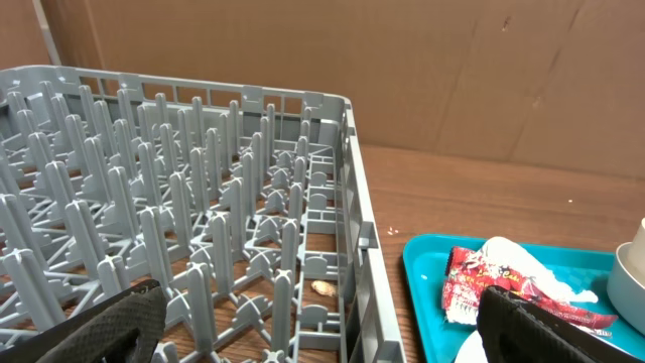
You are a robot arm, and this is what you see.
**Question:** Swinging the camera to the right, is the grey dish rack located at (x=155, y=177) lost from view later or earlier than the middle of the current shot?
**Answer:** earlier

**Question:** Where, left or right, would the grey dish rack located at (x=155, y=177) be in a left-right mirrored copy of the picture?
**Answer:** right

